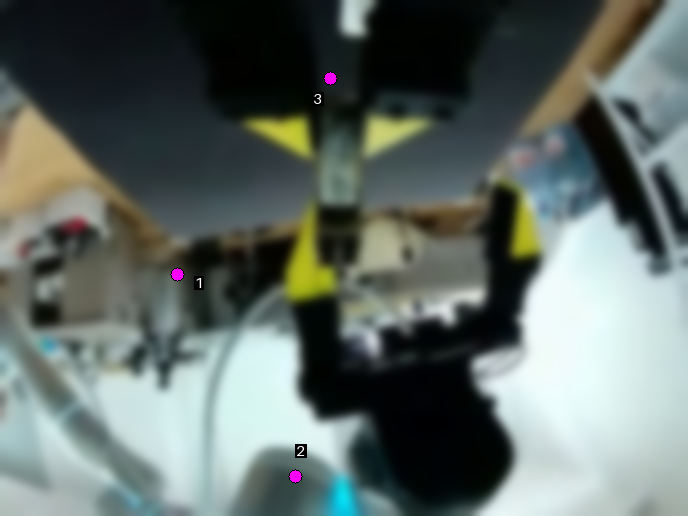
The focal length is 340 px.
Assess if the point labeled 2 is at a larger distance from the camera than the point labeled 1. Nope
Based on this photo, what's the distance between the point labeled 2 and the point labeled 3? ~42.3 cm
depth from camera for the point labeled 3 ~35.8 cm
